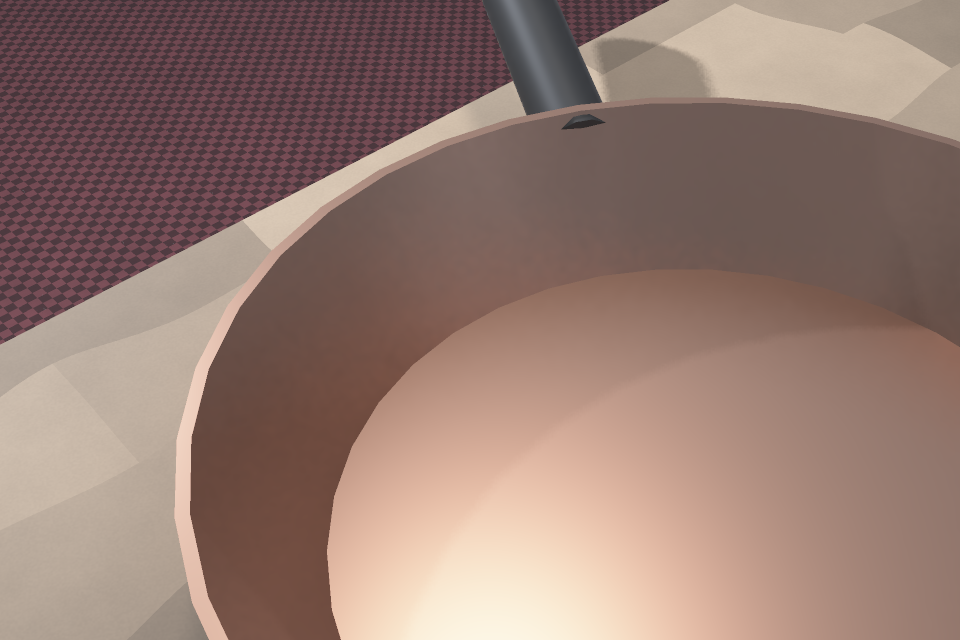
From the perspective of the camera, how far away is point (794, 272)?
0.35 meters

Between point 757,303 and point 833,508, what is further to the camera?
point 757,303

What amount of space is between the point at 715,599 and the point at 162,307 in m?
0.18

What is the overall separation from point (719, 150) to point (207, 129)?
4.565ft

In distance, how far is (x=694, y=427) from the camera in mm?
311

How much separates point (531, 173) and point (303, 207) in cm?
8.3

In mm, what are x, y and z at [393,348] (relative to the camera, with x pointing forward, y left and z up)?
(324, 23, -7)

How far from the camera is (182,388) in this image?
0.33m

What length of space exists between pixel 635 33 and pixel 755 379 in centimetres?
18.9

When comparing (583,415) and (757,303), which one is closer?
(583,415)

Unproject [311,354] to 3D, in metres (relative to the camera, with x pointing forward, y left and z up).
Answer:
(0.302, 0.041, -0.008)

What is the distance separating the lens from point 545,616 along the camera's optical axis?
10.63 inches

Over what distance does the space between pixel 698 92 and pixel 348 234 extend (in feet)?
0.57

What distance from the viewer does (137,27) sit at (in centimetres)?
186.3

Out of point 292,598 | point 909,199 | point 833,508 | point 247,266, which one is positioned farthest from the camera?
point 247,266

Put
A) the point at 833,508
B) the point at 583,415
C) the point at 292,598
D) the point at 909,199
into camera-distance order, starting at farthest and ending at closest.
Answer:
the point at 909,199 → the point at 583,415 → the point at 833,508 → the point at 292,598

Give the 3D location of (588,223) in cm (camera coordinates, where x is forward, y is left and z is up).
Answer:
(35.1, -3.1, 2.8)

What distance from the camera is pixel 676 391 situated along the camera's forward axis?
0.32 meters

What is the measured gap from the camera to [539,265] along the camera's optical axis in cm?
34.9

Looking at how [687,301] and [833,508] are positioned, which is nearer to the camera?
[833,508]

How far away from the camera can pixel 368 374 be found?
0.32 m

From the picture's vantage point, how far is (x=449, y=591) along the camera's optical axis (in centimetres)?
27.5

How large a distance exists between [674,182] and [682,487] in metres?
0.10
